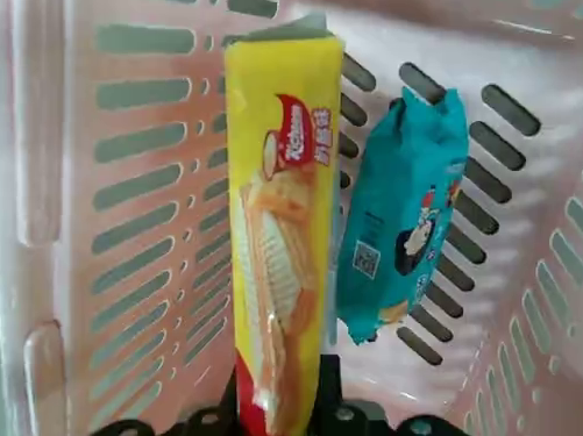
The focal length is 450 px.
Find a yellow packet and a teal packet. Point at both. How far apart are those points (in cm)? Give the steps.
Yellow packet: pixel (282, 81), depth: about 8.8 cm
Teal packet: pixel (409, 183), depth: about 19.0 cm
Offset in the image plane: about 4.7 cm
Depth offset = 19.0 - 8.8 = 10.2 cm
Total distance = sqrt(offset in the image plane^2 + depth offset^2) = sqrt(4.7^2 + 10.2^2) = 11.2 cm
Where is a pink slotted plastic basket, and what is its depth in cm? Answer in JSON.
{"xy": [542, 342], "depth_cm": 19.3}
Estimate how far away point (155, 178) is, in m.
0.167
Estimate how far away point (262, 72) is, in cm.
8.7
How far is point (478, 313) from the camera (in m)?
0.253
